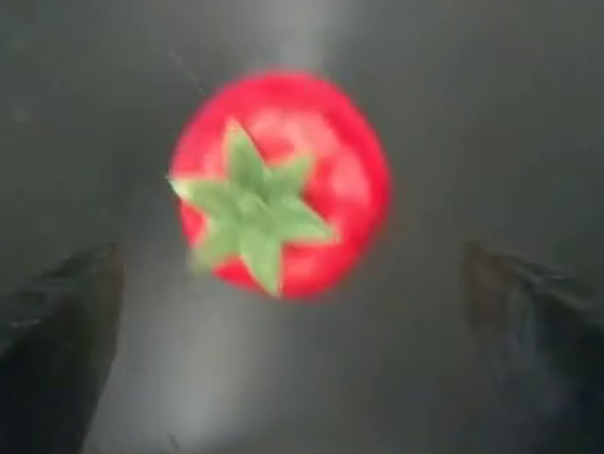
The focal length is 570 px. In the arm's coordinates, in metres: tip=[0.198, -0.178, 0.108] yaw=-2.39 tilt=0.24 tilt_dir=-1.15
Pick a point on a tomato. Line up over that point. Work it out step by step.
Tomato: pixel (279, 183)
Going straight down, the gripper lands at: (267, 212)
Error right in the image ≈ 0.003 m
Error up in the image ≈ 0.009 m
Image right, in the arm's axes = (cos(yaw), sin(yaw)) = (cos(-2.39), sin(-2.39)) = (-0.731, -0.683)
Image up, in the arm's axes = (-sin(yaw), cos(yaw)) = (0.683, -0.731)
Move = error right × image right + error up × image up = 0.003 × (-0.731, -0.683) + 0.009 × (0.683, -0.731) = (0.004, -0.009) m
New position = tip + move = (0.198, -0.178) + (0.004, -0.009) = (0.202, -0.187) m
Length of the move = √(0.004² + (-0.009)²) = 0.010 m
Already lined up (within 0.02 m)? 0.010 < 0.02, so yes
